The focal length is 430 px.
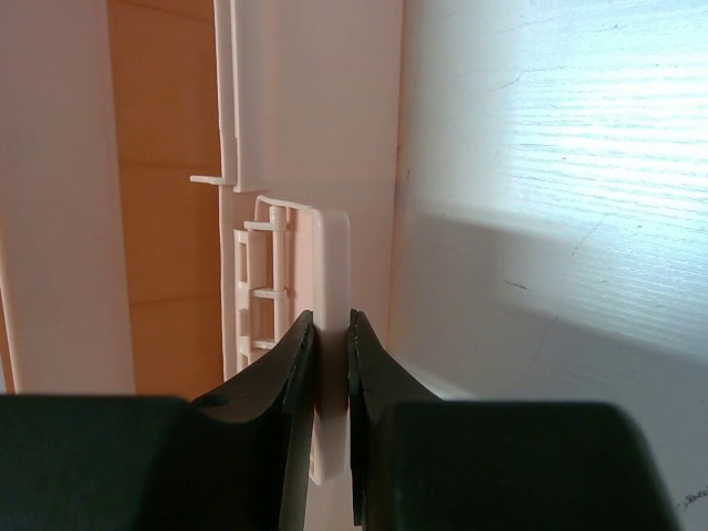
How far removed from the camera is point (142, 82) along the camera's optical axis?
0.221 m

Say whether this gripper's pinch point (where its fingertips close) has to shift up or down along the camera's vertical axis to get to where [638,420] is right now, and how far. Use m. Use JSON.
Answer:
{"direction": "down", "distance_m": 0.039}

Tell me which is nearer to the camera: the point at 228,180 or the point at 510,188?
the point at 228,180

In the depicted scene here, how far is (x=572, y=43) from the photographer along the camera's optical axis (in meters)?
0.162

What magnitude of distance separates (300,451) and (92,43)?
21.8 cm

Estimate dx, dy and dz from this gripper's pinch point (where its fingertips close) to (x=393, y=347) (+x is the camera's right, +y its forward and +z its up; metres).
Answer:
(0.029, 0.105, -0.028)

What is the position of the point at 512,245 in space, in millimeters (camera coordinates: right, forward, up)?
(70, 191, 12)

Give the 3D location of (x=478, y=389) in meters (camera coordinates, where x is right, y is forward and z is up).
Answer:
(0.061, 0.213, -0.058)

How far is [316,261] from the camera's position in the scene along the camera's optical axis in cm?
12.5

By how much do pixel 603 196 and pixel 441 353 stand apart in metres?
0.108

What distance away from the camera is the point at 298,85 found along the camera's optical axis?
0.513ft

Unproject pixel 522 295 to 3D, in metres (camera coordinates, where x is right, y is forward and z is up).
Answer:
(0.074, 0.191, -0.010)

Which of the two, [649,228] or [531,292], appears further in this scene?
[531,292]

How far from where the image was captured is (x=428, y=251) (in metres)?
0.226

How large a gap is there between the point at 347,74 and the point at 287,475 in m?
0.164

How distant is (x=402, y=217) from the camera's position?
23.5 cm

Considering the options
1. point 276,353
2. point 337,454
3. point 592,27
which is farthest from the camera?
point 592,27

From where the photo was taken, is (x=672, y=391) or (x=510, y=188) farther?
(x=510, y=188)

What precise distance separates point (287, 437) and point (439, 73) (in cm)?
19.3

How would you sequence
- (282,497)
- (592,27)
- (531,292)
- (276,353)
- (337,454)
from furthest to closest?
1. (531,292)
2. (592,27)
3. (337,454)
4. (276,353)
5. (282,497)

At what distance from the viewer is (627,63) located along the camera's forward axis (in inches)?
5.91

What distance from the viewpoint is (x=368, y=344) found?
110 millimetres

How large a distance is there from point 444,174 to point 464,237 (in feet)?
0.107

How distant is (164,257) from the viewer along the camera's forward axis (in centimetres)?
24.3

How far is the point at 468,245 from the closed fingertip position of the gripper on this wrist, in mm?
89

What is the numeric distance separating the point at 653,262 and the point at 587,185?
0.036 meters

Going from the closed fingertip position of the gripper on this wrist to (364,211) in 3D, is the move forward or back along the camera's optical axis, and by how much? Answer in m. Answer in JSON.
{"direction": "forward", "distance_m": 0.068}
